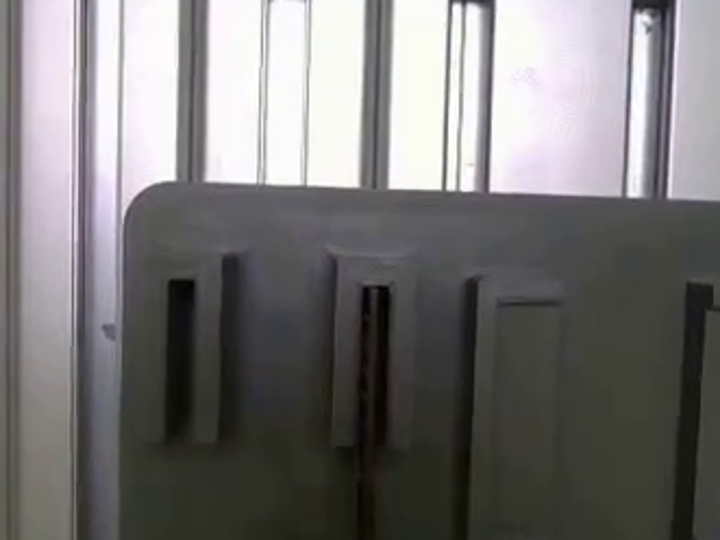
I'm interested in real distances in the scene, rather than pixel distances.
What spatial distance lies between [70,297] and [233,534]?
0.06 meters

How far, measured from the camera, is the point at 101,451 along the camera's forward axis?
184mm

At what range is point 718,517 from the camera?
177 millimetres

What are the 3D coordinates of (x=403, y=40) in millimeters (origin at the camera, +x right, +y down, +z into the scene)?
(9, -49, 187)

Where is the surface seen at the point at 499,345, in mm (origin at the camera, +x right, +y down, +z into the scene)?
(28, 15, 175)

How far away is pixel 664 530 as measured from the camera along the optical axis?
18.1 centimetres

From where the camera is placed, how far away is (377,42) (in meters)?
0.19

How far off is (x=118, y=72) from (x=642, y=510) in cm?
14.5

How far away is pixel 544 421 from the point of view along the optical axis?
0.18 m

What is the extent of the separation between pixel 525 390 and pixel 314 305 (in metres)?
0.05

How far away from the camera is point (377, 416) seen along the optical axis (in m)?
0.17

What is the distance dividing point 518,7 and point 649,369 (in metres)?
0.08

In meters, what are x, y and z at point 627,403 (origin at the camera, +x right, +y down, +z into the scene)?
(0.056, 0.028, 0.180)

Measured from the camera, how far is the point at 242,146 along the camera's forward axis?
0.608ft

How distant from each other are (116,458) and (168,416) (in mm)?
25

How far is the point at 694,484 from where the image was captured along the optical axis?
178 millimetres

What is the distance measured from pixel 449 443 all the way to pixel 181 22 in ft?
0.34

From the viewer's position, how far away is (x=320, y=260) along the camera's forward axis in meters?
0.18
